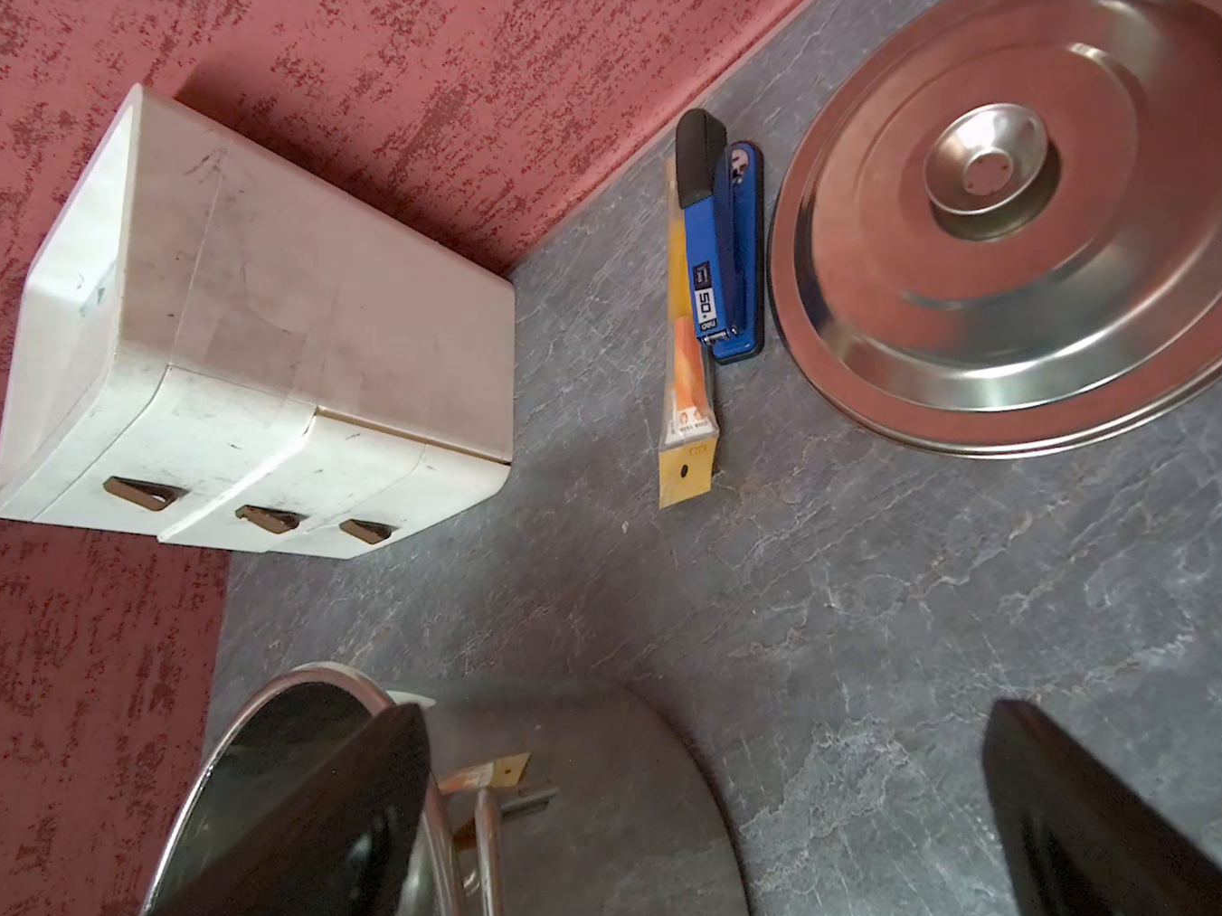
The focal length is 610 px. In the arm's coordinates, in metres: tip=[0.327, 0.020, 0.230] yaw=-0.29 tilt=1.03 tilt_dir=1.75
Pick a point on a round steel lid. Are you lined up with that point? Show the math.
Round steel lid: pixel (1072, 176)
Where the gripper would land if lowered straight down: (1012, 703)
Offset right in the image ~ 0.068 m
Offset up in the image ~ 0.210 m
Image right, in the arm's axes = (cos(yaw), sin(yaw)) = (cos(-0.29), sin(-0.29)) = (0.958, -0.286)
Image up, in the arm's axes = (-sin(yaw), cos(yaw)) = (0.286, 0.958)
Move = offset right * image right + offset up * image up = 0.068 * (0.958, -0.286) + 0.210 * (0.286, 0.958) = (0.125, 0.182) m
Target = tip + move = (0.327, 0.020) + (0.125, 0.182) = (0.452, 0.202) m
Length of the move = sqrt(0.125**2 + 0.182**2) = 0.221 m
Lined up (within 0.02 m)? 0.221 >= 0.02, so no
